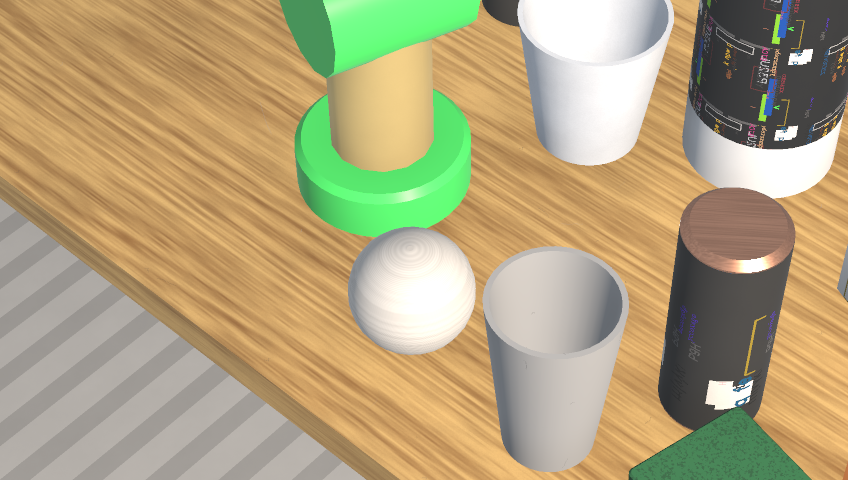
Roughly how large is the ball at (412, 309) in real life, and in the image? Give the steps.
Actual size ≈ 6.5 cm
Edge pixels: (412, 227), (412, 354)
Size in the image = 354 - 227 = 127 px
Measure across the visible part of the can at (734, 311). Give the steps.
Actual size ≈ 5.2 cm
Edge pixels: (669, 302), (778, 317)
Size in the image = sqrt((778 - 669)^2 + (317 - 302)^2) = 110 px
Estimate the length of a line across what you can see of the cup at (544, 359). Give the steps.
Actual size ≈ 6.1 cm
Edge pixels: (492, 367), (618, 349)
Size in the image = sqrt((618 - 492)^2 + (367 - 349)^2) = 127 px
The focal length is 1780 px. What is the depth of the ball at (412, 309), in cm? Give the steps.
Distance from the camera = focal length * actual size / size in the image = 1780 * 6.5 / 127 = 91.1 cm
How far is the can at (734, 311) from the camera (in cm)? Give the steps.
Distance from the camera = focal length * actual size / size in the image = 1780 * 5.2 / 110 = 84.1 cm
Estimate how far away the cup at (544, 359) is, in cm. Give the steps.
Distance from the camera = focal length * actual size / size in the image = 1780 * 6.1 / 127 = 85.5 cm
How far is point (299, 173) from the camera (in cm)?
100.1
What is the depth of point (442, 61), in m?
1.092
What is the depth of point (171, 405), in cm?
184.3
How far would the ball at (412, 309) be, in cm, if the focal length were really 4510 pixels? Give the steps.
Distance from the camera = focal length * actual size / size in the image = 4510 * 6.5 / 127 = 230.8 cm
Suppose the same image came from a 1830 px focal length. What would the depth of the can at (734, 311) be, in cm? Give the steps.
Distance from the camera = focal length * actual size / size in the image = 1830 * 5.2 / 110 = 86.5 cm
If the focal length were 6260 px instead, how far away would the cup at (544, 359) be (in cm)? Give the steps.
Distance from the camera = focal length * actual size / size in the image = 6260 * 6.1 / 127 = 300.7 cm
